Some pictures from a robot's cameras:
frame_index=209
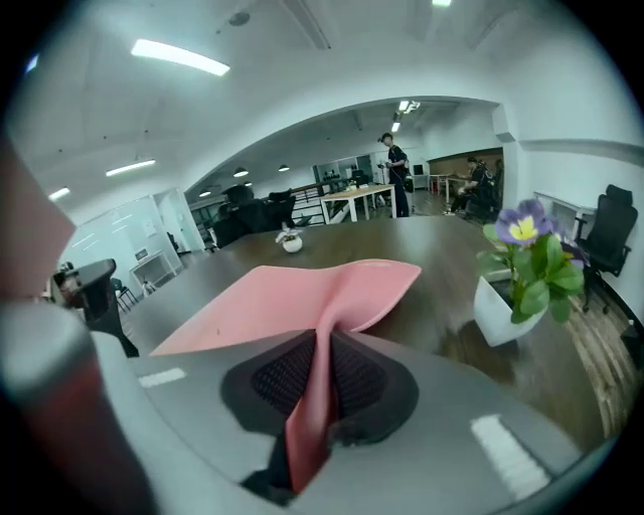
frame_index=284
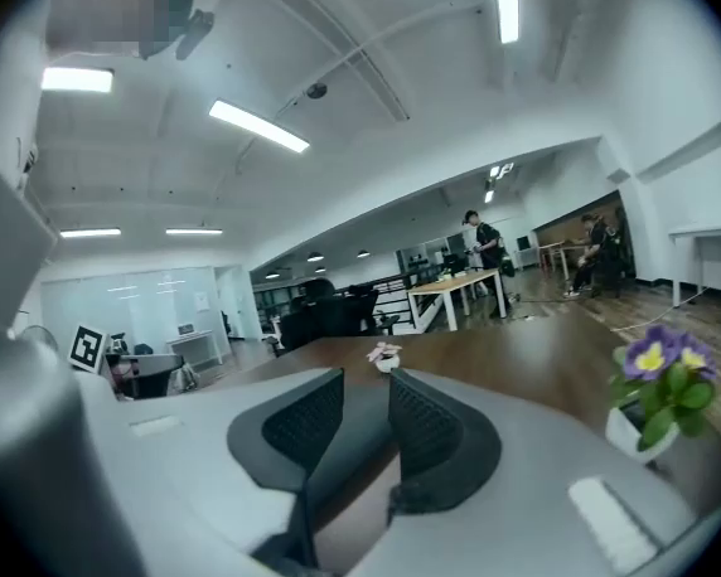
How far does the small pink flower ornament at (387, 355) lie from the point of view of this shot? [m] 0.49 meters
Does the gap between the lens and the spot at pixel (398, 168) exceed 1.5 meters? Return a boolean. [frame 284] true
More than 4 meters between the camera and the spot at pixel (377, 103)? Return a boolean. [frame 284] false
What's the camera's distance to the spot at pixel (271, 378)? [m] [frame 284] 0.62 meters
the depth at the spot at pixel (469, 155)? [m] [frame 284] 1.94 meters
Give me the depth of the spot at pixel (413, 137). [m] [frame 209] 4.02 meters
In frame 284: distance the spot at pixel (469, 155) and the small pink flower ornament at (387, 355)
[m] 2.78 meters
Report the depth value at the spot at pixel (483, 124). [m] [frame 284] 1.71 meters
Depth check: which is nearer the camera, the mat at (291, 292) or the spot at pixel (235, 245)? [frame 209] the mat at (291, 292)
